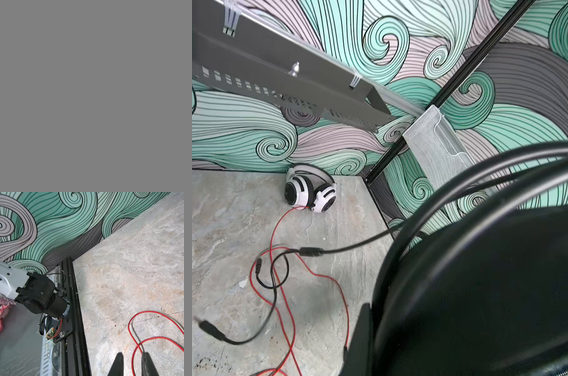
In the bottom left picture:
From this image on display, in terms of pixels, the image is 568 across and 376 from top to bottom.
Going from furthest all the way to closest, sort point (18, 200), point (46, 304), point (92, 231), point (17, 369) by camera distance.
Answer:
point (92, 231), point (18, 200), point (17, 369), point (46, 304)

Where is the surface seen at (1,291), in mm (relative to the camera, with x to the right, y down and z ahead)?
(-199, 18, 382)

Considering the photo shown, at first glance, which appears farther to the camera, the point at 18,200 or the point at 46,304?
the point at 18,200

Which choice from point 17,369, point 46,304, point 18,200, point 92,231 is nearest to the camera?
point 46,304

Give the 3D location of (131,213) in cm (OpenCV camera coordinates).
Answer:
(19.8, -33.6, 63.2)

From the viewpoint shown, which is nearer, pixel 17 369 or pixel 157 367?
pixel 157 367

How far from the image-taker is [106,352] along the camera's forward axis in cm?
32.0

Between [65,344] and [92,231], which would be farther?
[92,231]

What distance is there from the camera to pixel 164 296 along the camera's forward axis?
0.975ft

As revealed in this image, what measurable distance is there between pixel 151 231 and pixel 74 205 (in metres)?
0.343

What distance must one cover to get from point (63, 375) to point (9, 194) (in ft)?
1.925

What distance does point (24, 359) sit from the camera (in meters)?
0.485

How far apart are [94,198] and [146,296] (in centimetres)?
47.8

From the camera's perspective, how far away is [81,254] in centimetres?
73.7

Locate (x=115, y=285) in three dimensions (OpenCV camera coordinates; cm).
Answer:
(8.1, 0.3, 42.6)

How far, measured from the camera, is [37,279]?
40.2 cm

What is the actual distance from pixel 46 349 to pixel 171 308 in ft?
1.231

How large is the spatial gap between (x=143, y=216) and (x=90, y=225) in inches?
10.09

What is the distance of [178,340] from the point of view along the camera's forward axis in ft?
0.745

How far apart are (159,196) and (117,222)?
0.246m

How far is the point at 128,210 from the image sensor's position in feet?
2.045

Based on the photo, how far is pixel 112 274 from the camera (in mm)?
463

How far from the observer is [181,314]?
0.810 ft
